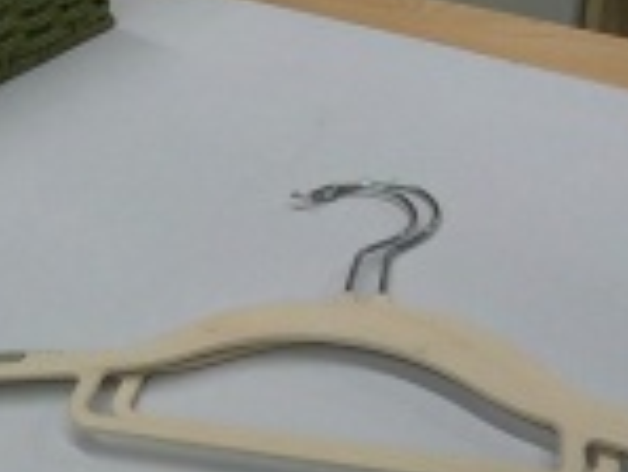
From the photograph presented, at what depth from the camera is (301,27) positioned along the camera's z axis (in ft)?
1.717

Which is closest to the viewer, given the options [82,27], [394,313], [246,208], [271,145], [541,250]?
[394,313]

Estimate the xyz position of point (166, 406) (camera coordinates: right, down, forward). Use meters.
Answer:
(-0.048, 0.055, 0.290)

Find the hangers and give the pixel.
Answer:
(339, 339)

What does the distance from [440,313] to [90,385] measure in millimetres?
121

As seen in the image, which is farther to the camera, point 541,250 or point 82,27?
point 82,27

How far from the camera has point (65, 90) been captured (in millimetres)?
475

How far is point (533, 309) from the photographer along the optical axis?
0.321m

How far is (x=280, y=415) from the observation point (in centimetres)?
28.4

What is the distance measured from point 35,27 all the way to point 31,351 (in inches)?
9.48

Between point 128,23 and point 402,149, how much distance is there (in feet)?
0.712

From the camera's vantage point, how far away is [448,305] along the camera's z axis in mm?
324

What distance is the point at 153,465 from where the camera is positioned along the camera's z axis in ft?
0.880

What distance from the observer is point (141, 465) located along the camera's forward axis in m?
0.268

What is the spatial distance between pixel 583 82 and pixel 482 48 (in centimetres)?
9.6

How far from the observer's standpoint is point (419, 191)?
381 mm

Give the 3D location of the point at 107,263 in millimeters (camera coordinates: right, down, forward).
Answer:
(-81, 11, 352)

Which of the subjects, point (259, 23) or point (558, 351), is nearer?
point (558, 351)
